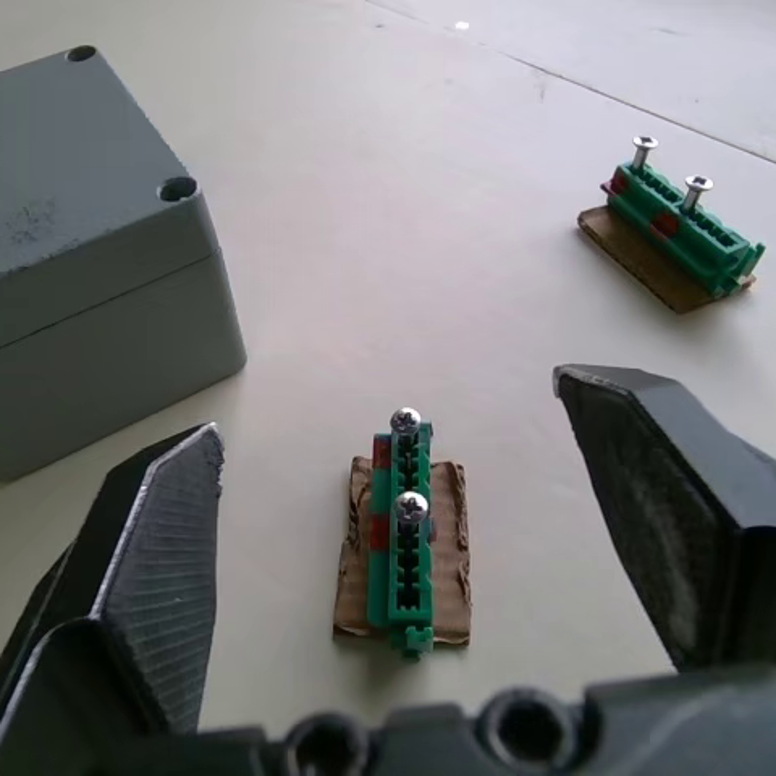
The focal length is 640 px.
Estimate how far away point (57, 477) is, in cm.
15.6
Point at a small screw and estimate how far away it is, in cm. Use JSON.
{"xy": [697, 185], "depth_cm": 16.5}
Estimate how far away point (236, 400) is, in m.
0.16
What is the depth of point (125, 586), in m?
0.07
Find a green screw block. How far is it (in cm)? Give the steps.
Position in the image: (715, 254)
Opposite edges: (616, 171), (746, 278)
Size in the image = √((746 − 616)² + (278 − 171)²) = 168 px
Actual size ≈ 4.7 cm
Depth = focal length × actual size ÷ size in the image = 640 × 4.7 ÷ 168 = 17.9 cm
